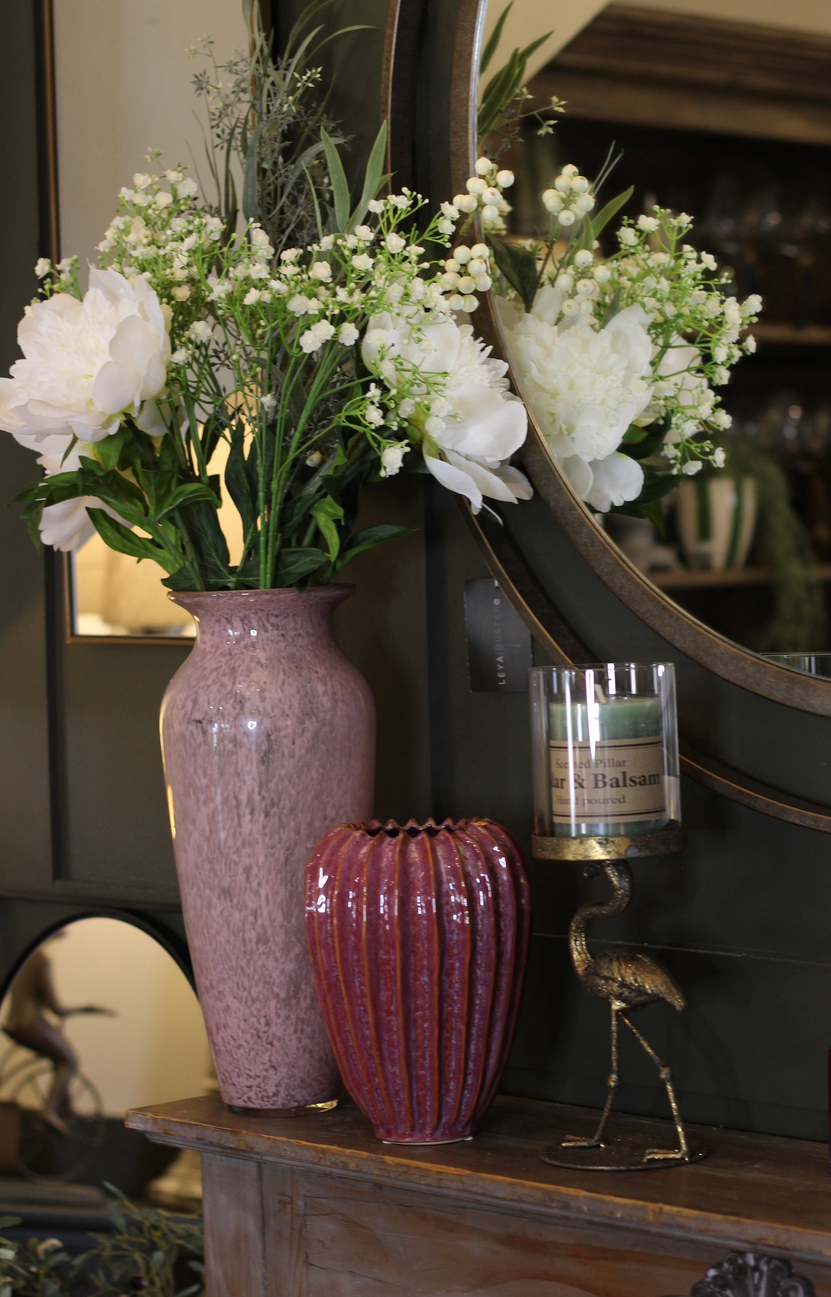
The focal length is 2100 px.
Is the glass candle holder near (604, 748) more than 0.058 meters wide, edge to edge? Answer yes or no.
yes
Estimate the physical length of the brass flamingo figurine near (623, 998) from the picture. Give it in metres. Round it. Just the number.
0.2
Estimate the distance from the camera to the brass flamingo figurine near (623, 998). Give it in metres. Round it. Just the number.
1.4
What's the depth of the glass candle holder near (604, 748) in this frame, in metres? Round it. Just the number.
1.4
